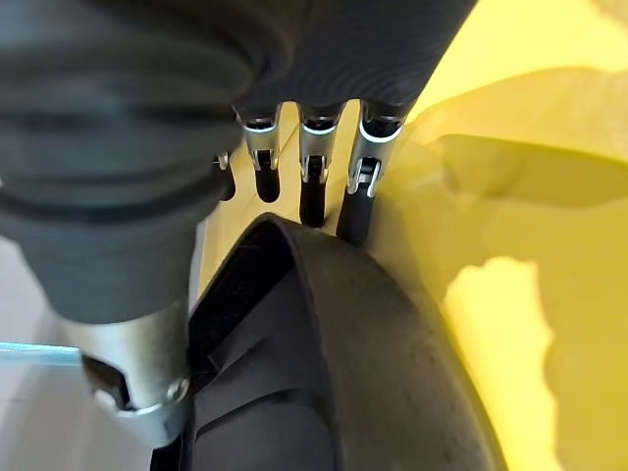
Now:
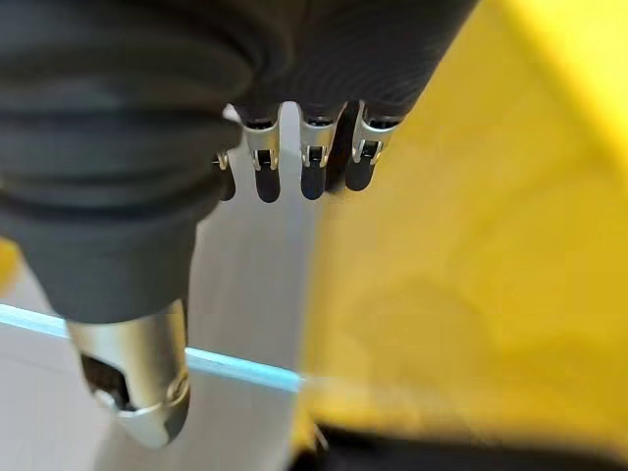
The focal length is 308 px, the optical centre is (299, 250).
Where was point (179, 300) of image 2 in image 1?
on the gripper
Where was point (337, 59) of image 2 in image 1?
on the gripper
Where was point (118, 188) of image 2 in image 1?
on the gripper
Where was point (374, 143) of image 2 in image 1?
on the gripper
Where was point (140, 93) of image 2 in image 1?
on the gripper
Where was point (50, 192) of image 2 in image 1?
on the gripper
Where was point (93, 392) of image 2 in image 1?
on the gripper
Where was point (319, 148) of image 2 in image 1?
on the gripper
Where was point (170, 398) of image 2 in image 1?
on the gripper
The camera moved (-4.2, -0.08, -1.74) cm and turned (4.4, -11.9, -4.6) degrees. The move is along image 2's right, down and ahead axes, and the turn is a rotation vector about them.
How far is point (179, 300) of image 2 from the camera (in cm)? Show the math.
Same point in image 1: it moves with the camera, so can't triangulate
Estimated depth ≈ 6.7 cm
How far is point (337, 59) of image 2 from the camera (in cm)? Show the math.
Same point in image 1: it moves with the camera, so can't triangulate
Estimated depth ≈ 6.7 cm
